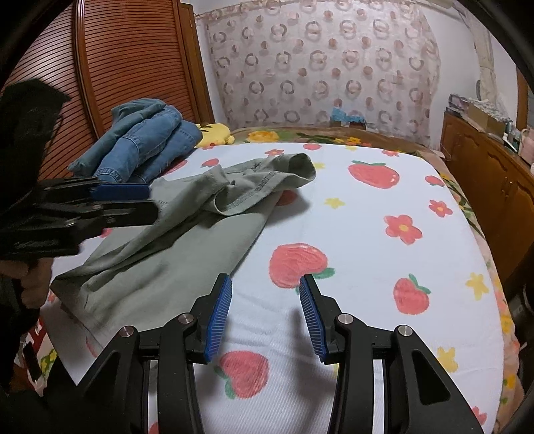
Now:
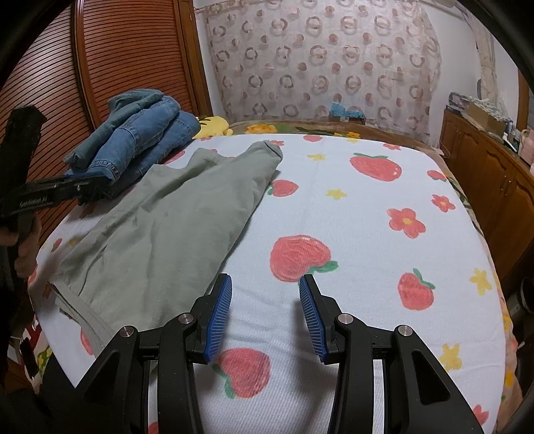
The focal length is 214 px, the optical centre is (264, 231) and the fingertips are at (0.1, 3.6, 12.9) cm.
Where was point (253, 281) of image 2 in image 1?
[253, 287]
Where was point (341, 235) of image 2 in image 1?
[338, 242]
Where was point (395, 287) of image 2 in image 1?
[390, 293]
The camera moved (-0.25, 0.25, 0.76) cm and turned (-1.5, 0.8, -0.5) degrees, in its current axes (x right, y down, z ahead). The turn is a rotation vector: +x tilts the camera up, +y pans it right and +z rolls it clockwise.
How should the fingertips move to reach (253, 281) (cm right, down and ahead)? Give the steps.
Same point in image 1: (253, 287)
Lens distortion: small
Without the rotation = (253, 287) rotated by (1.5, -0.8, 0.5) degrees = (250, 281)
Shift in x = 250 - 253 = -3 px, too small to triangulate
Depth by eye ≈ 14.8 cm
Right of the camera = (x - centre x) * depth / focal length = (253 - 264) * 14.8 / 214 = -0.8 cm
Down from the camera = (y - centre y) * depth / focal length = (281 - 231) * 14.8 / 214 = 3.5 cm
Offset = (right, down, depth) - fingertips = (-0.8, 3.5, 14.8) - (0.1, 3.6, 12.9) = (-0.9, -0.1, 1.9) cm
Is that point where the fingertips would close? no
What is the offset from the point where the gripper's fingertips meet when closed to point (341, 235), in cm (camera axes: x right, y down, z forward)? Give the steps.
Same point in image 1: (338, 242)
Lens distortion: small
Without the rotation = (338, 242) rotated by (1.5, -0.8, 0.5) degrees = (335, 237)
Shift in x = 335 - 341 = -6 px, too small to triangulate
Depth by eye ≈ 16.8 cm
Right of the camera ≈ 6.3 cm
Down from the camera ≈ 0.3 cm
Offset = (right, down, depth) - fingertips = (6.3, 0.3, 16.8) - (0.1, 3.6, 12.9) = (6.2, -3.3, 3.9) cm
Is that point where the fingertips would close? no
